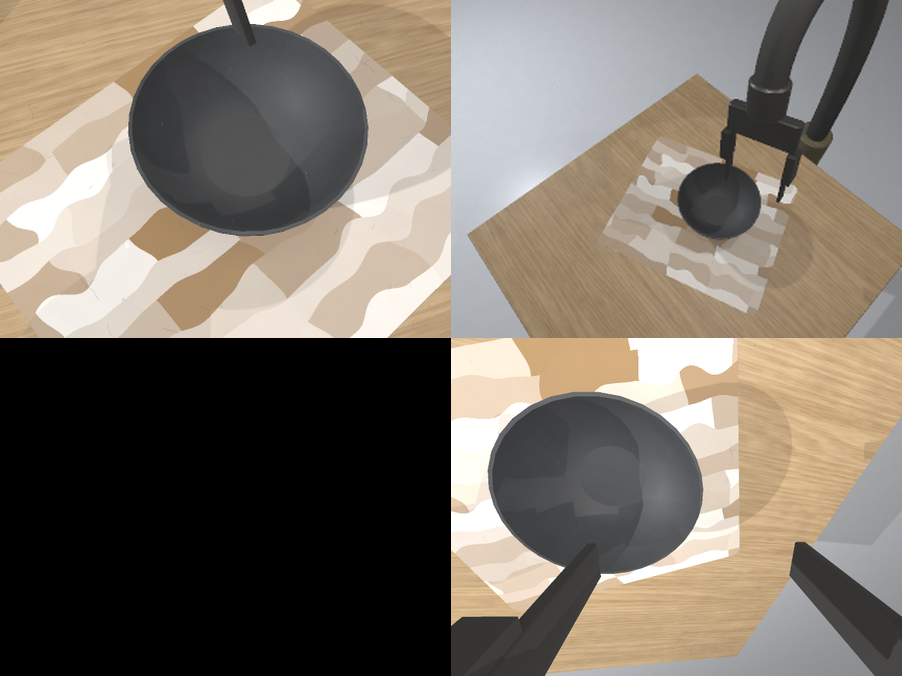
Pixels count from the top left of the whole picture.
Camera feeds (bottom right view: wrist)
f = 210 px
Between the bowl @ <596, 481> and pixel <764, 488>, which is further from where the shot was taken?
Pixel <764, 488>
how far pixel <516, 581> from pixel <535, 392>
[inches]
10.8 inches
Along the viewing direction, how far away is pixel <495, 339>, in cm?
18.0 centimeters
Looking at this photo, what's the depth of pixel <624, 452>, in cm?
24.3 centimeters
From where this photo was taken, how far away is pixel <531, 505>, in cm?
21.9 centimeters
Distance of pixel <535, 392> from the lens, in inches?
8.0 inches
